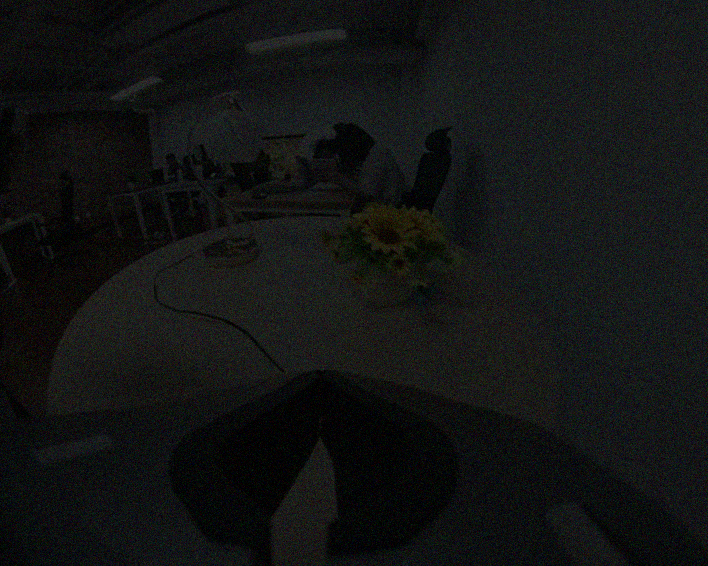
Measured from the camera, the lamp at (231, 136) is 0.367 m away.
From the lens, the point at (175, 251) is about 0.576 m away.
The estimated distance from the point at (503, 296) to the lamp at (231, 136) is 0.643 m.
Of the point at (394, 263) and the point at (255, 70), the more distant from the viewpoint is the point at (255, 70).
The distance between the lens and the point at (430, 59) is 1.842 m.
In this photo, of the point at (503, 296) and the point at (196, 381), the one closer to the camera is the point at (196, 381).
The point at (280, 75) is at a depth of 2.887 m.
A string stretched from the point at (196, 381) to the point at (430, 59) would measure 3.172 m.
